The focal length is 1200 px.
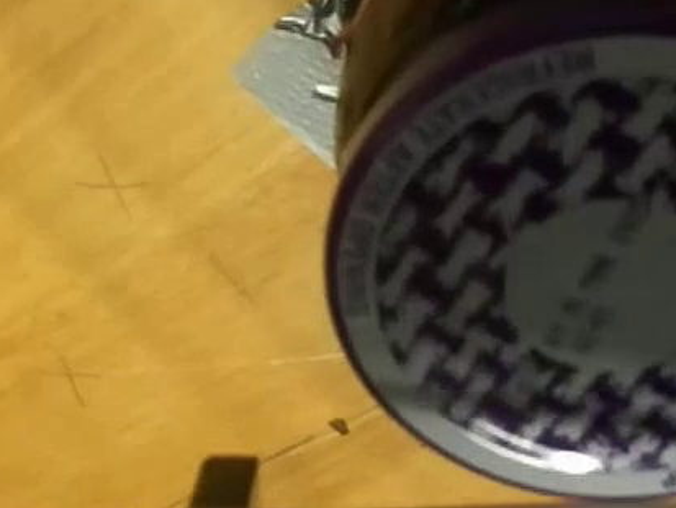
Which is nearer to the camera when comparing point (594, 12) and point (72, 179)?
point (594, 12)

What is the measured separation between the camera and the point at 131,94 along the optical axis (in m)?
0.289

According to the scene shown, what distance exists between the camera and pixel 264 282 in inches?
12.42

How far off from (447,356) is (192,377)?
19.8 centimetres

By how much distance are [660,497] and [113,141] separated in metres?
0.181

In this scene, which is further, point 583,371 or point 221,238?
point 221,238

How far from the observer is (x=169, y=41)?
11.00 inches

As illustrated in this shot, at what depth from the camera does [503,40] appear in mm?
131

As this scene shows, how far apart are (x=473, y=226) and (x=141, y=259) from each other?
18.9cm

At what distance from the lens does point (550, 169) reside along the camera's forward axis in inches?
5.36

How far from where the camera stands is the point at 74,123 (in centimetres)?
29.6

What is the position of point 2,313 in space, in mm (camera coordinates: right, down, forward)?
(-93, 17, 334)

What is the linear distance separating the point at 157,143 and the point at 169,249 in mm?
31

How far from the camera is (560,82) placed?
0.131m

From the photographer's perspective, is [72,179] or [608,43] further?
[72,179]

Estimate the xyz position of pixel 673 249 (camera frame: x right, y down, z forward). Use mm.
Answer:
(39, 0, 140)

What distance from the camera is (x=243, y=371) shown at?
335 millimetres

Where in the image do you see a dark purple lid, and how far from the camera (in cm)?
(629, 277), 14.2 cm
